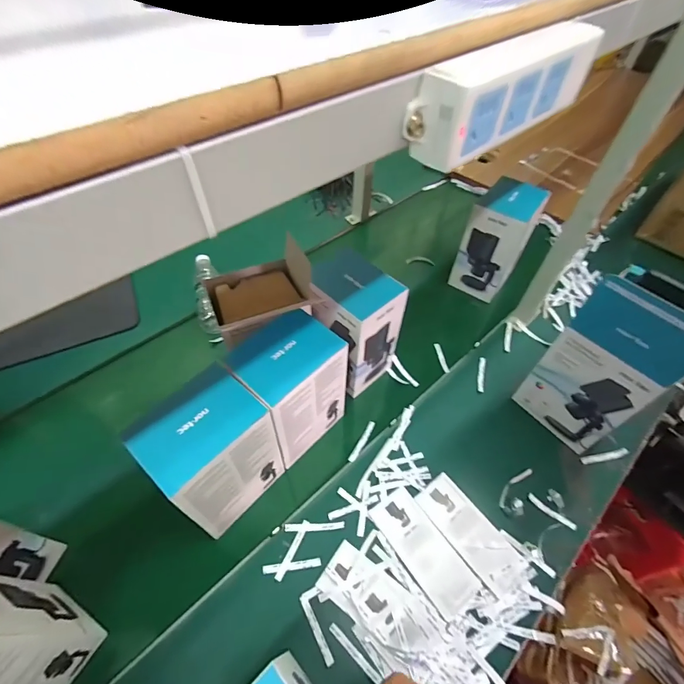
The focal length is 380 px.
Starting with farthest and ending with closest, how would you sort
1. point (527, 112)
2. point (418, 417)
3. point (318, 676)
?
point (418, 417)
point (318, 676)
point (527, 112)

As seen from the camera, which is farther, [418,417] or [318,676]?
[418,417]

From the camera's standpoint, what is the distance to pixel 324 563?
575 millimetres

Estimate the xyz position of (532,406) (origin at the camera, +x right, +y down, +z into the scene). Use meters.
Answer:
(0.371, 0.126, 0.733)

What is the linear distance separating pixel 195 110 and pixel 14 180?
2.51 inches

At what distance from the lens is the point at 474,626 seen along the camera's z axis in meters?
0.54

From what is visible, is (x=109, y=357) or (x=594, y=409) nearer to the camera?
(x=594, y=409)

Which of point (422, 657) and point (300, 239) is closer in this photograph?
point (422, 657)

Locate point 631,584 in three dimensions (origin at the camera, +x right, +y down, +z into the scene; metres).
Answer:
(0.582, 0.487, 0.756)

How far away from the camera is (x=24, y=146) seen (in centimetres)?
11.4

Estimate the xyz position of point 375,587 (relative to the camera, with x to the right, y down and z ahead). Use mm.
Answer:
(49, 364, 558)

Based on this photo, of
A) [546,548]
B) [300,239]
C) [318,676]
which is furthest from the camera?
[300,239]

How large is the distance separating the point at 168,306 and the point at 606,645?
1.14 metres

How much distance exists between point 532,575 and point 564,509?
5.32 inches

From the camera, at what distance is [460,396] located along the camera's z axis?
2.560 feet

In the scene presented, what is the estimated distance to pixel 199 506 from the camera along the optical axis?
0.48m

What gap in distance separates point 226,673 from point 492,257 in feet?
2.90

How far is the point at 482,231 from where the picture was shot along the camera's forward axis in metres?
0.82

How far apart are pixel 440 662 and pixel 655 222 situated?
1201 millimetres

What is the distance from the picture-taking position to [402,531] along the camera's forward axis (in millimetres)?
606

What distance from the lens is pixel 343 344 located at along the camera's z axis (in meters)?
0.56

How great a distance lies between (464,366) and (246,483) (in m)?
0.51

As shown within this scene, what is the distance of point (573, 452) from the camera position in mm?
700
